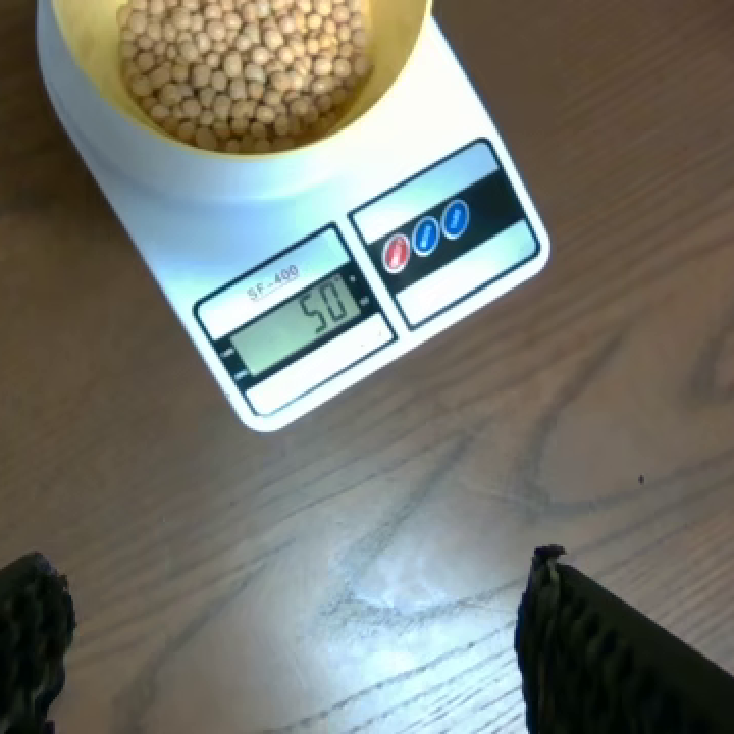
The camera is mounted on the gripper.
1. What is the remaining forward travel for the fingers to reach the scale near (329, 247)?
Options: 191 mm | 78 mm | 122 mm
191 mm
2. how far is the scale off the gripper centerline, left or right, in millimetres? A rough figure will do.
12 mm right
